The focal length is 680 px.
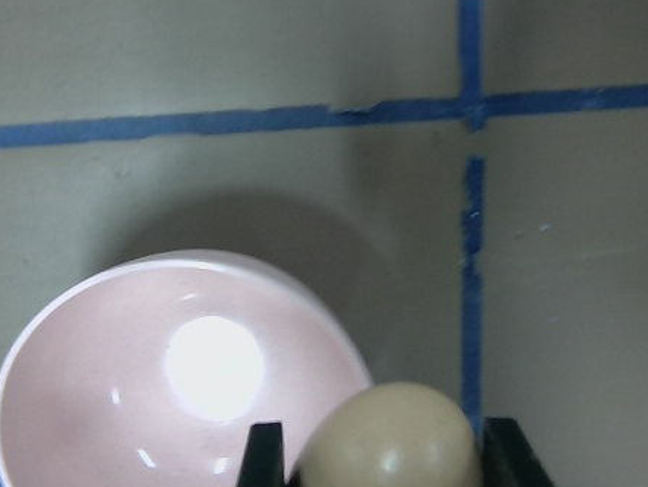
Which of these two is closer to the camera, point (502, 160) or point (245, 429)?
point (502, 160)

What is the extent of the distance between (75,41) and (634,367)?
30.1 cm

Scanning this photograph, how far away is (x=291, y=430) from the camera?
12.72 inches

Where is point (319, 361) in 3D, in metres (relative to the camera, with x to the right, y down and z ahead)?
(-0.002, 0.054, 0.312)

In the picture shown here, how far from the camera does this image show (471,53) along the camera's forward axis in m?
0.290

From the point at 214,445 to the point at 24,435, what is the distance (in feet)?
0.303

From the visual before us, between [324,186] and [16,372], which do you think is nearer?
[16,372]

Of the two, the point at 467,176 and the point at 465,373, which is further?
the point at 465,373

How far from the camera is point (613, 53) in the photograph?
29.0cm

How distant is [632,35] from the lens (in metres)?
0.288

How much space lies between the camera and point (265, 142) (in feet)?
0.990

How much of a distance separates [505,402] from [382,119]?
0.506 feet

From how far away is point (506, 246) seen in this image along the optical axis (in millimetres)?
316

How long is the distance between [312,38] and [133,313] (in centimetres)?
14.4

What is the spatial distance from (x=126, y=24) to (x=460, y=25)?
0.466 feet

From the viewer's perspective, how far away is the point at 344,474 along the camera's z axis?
146mm

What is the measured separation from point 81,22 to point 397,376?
0.217m

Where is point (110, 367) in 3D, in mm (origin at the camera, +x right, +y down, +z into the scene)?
(-98, 57, 313)

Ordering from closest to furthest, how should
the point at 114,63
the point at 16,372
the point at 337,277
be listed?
the point at 16,372
the point at 114,63
the point at 337,277

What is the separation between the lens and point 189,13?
0.935ft

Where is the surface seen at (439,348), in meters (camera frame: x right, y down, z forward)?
(0.056, 0.051, 0.331)

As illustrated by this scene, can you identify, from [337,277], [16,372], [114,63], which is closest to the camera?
[16,372]

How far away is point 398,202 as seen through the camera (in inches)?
12.20
